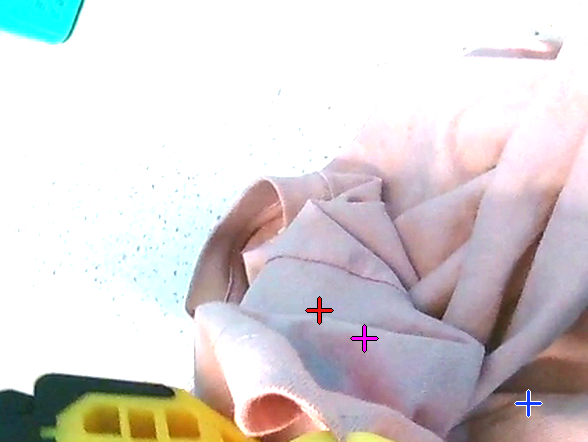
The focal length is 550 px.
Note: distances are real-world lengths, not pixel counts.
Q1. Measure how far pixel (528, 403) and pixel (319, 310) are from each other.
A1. Around 72 mm.

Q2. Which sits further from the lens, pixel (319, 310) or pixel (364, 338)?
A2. Pixel (319, 310).

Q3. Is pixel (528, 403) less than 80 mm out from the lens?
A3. No.

